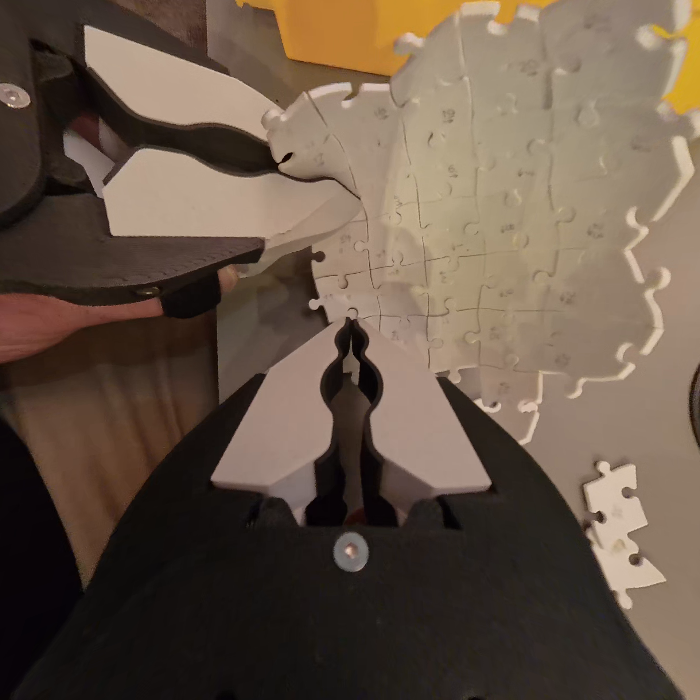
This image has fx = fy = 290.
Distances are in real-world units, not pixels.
How far apart, point to point, are point (618, 564) and point (128, 343)?
Answer:
Close to 266 mm.
How far is point (128, 343) from me, looking through this camera?
Answer:
Close to 160 mm.
Depth-wise, which is further back, point (275, 60) or point (620, 185)?
Answer:
Point (275, 60).
Tell me how far into the scene point (136, 371) sits, measured from the camera.
Answer:
Maybe 159 mm.
Find the distance between point (618, 564) and the camera.
Answer:
Approximately 136 mm.
Checking: how far is point (96, 559) from my camera right now?
Answer:
Close to 142 mm.
If I'm looking through this camera, how far away is point (258, 36)?
Answer:
181 mm or so.
